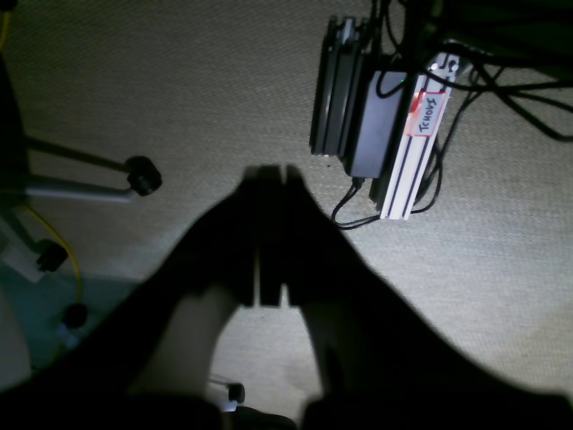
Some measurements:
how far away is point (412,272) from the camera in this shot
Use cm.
86.1 cm.
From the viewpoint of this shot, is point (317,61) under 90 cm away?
Yes.
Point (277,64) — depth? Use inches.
23.1 in.
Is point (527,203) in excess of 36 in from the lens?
No.
